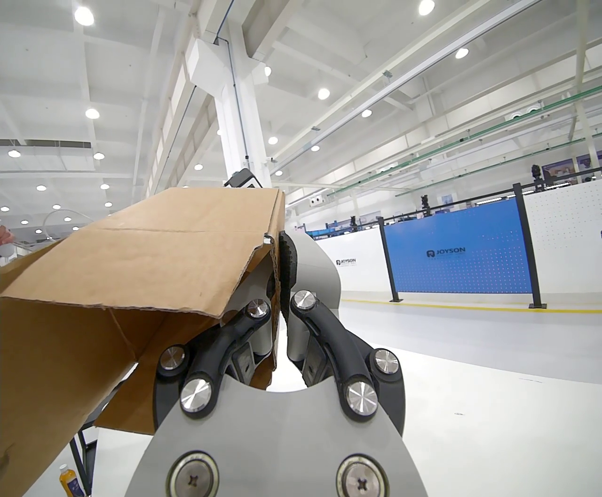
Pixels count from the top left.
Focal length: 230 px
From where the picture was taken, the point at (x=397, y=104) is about 398.0 centimeters away.
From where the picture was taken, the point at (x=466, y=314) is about 216.7 centimeters away.
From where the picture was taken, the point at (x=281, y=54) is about 302.7 centimeters away.
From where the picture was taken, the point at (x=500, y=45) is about 289.1 centimeters away.
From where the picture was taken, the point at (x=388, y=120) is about 454.4 centimeters away.
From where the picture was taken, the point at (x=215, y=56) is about 243.5 centimeters away.
